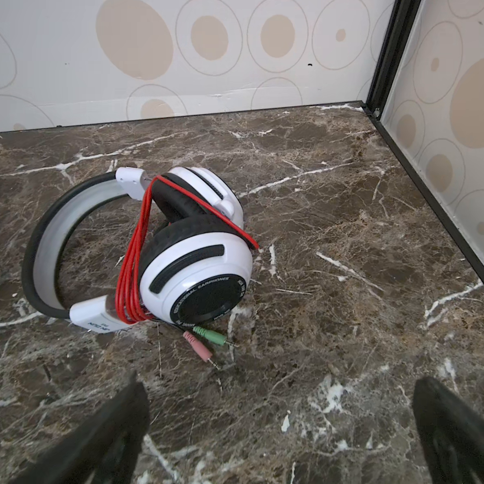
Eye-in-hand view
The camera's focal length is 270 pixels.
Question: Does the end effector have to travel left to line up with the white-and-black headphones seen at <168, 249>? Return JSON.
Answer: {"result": true}

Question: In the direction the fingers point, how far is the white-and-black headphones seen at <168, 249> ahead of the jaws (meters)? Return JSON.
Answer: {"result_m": 0.121}

